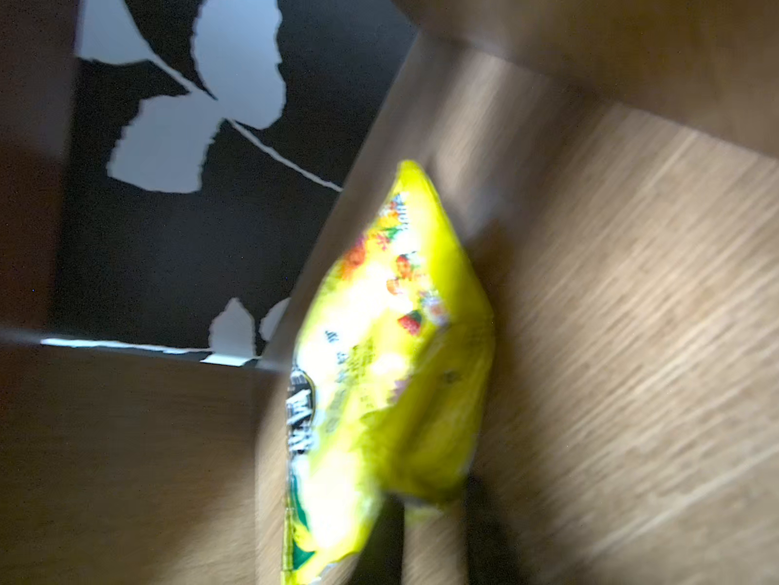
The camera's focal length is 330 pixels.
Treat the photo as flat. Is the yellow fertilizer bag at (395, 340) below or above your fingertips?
Above
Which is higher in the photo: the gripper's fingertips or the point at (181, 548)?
The gripper's fingertips
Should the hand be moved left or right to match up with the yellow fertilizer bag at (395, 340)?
Left
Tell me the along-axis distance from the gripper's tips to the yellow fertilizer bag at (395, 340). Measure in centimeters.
4 cm
